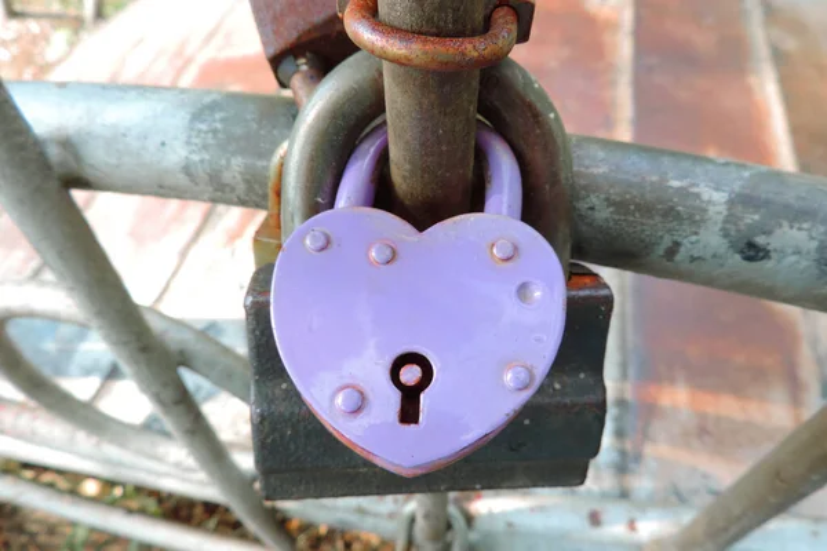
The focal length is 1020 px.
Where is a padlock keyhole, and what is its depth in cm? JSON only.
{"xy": [411, 383], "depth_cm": 16.8}
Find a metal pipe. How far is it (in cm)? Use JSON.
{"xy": [160, 138], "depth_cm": 20.3}
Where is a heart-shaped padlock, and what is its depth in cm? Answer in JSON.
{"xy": [418, 317], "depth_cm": 17.0}
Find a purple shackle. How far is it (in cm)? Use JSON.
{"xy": [485, 141], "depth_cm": 18.6}
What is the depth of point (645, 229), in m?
0.195
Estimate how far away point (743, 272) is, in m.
0.198
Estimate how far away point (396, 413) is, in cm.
16.7
